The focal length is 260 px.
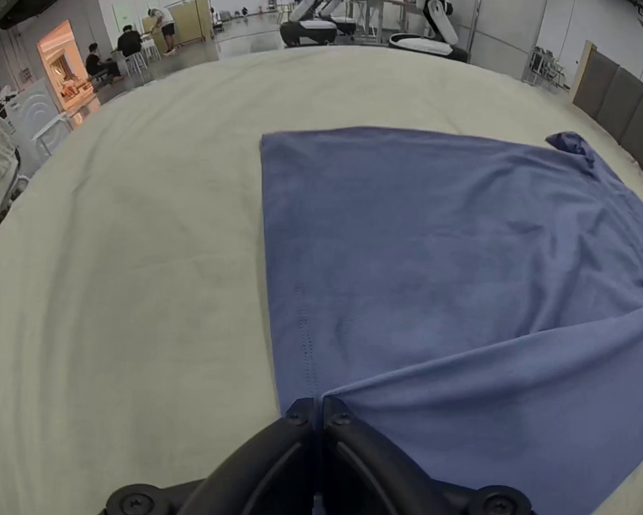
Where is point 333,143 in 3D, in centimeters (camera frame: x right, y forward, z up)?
(1.1, 22.8, 10.7)

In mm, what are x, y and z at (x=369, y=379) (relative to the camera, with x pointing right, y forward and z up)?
(23, 111, -57)

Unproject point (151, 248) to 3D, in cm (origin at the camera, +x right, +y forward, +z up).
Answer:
(-12.2, 16.2, 0.9)

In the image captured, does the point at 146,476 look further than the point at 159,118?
No

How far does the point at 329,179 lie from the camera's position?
0.195m

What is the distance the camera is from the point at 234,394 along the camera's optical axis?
0.106 meters

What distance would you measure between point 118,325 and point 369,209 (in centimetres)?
18.3

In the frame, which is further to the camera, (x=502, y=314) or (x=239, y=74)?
(x=239, y=74)

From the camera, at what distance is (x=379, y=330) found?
125mm

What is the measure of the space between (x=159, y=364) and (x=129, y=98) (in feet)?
2.469

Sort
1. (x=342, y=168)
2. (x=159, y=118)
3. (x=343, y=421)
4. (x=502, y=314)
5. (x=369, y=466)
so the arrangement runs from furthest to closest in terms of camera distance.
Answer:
(x=159, y=118)
(x=342, y=168)
(x=502, y=314)
(x=343, y=421)
(x=369, y=466)

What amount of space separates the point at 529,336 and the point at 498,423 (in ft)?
0.177

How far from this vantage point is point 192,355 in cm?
11.7

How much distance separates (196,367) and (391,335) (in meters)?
0.101

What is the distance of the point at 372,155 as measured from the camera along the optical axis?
216 mm

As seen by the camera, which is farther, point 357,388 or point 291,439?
point 357,388

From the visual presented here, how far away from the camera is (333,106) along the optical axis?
287 mm

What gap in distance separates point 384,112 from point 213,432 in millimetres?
341

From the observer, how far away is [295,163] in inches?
8.22

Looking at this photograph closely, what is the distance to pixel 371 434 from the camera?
0.074 m

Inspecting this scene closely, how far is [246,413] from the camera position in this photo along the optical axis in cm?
10.1

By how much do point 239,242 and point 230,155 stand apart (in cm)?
11.4

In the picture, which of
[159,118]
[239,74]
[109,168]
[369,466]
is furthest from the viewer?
[239,74]
